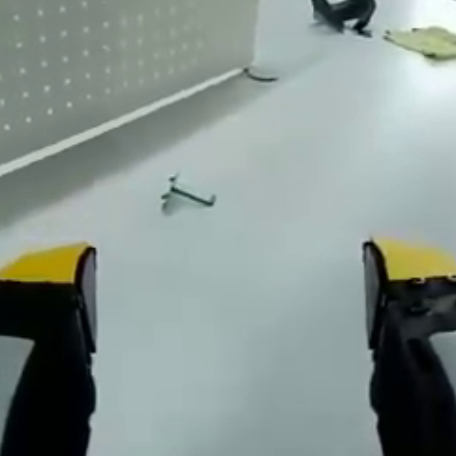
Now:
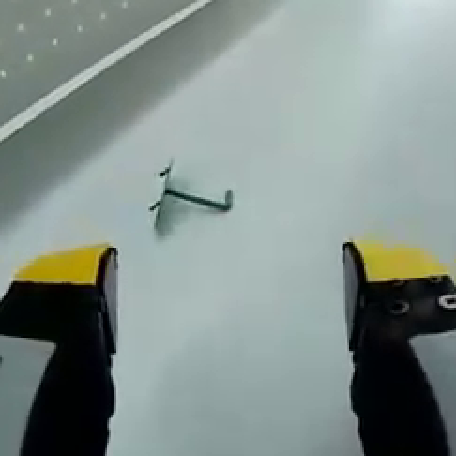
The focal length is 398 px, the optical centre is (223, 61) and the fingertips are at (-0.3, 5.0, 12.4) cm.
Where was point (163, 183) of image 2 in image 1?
[171, 184]
